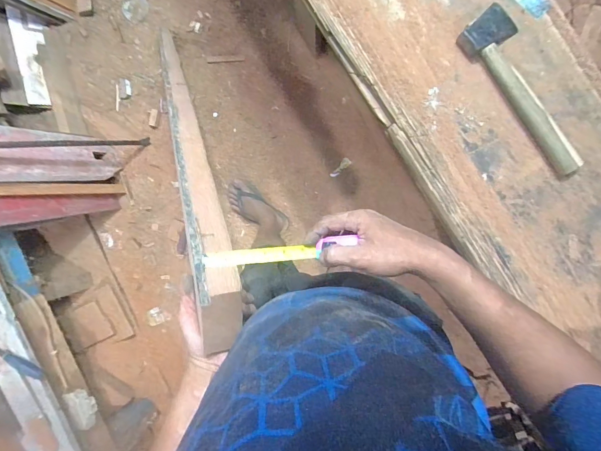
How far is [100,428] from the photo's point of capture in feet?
3.598

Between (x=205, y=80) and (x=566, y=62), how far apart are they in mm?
1160

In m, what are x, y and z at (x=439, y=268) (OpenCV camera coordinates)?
(0.146, 0.046, 0.375)

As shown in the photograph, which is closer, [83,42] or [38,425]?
[38,425]

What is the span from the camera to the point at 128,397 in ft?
4.368

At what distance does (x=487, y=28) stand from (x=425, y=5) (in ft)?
0.433

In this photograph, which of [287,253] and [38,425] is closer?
[287,253]

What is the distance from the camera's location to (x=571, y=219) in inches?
27.95

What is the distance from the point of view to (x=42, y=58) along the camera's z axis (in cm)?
138.4

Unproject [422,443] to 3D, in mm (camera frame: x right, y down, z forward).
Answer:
(72, 128, 209)

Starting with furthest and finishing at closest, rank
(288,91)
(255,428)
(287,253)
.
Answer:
(288,91), (287,253), (255,428)

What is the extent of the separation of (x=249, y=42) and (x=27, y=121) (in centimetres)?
89.1

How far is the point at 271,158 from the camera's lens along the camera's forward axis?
1399mm

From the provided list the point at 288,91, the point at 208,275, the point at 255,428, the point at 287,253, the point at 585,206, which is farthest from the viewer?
the point at 288,91

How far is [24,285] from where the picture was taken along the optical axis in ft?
3.539

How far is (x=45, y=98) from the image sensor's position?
4.532ft

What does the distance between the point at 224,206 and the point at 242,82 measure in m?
0.493

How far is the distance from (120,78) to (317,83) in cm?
78.0

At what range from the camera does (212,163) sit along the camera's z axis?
1409 millimetres

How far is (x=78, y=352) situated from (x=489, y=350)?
1.420 m

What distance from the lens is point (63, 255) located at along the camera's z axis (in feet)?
4.452

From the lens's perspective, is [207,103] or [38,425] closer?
[38,425]

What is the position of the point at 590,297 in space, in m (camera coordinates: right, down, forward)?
(0.577, 0.143, 0.707)
